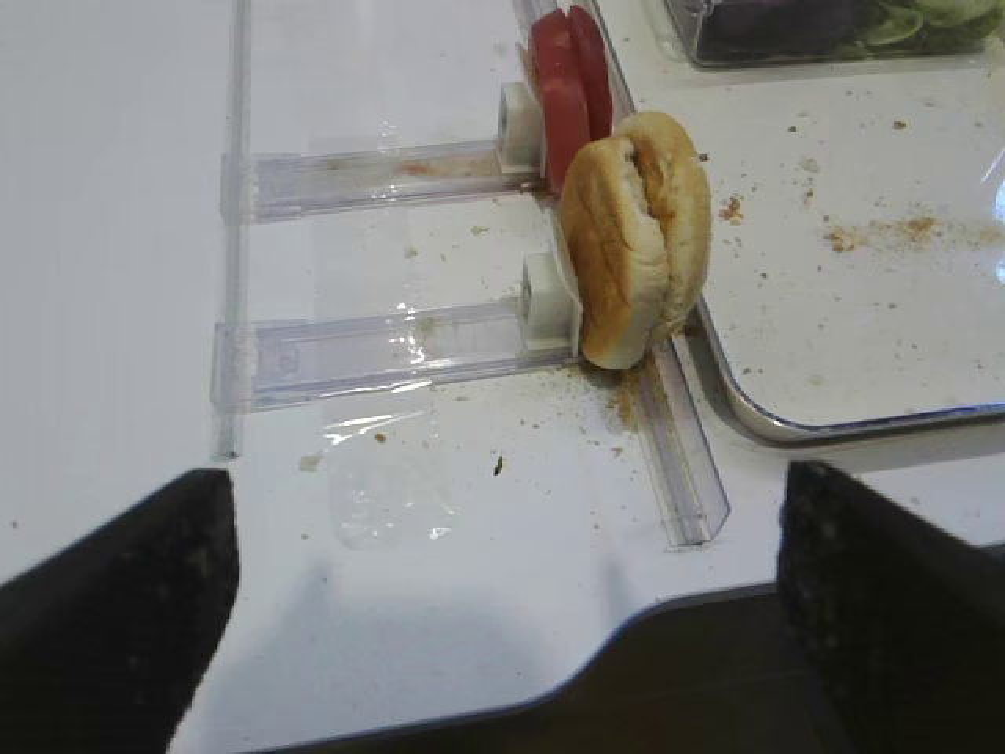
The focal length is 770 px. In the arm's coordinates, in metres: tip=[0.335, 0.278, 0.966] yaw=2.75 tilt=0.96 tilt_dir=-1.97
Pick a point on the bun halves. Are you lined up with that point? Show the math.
Bun halves: pixel (632, 236)
Going straight down, the gripper lands at: (499, 696)
Offset right in the picture ~ 0.045 m
Offset up in the picture ~ 0.129 m
Picture right, in the arm's axes = (cos(yaw), sin(yaw)) = (cos(2.75), sin(2.75)) = (-0.924, 0.382)
Picture up, in the arm's axes = (-sin(yaw), cos(yaw)) = (-0.382, -0.924)
Move = offset right * picture right + offset up * picture up = 0.045 * (-0.924, 0.382) + 0.129 * (-0.382, -0.924) = (-0.091, -0.102) m
Target = tip + move = (0.335, 0.278) + (-0.091, -0.102) = (0.244, 0.176) m
Distance to move = sqrt((-0.091)**2 + (-0.102)**2) = 0.137 m
Lined up (within 0.02 m)? 0.137 >= 0.02, so no
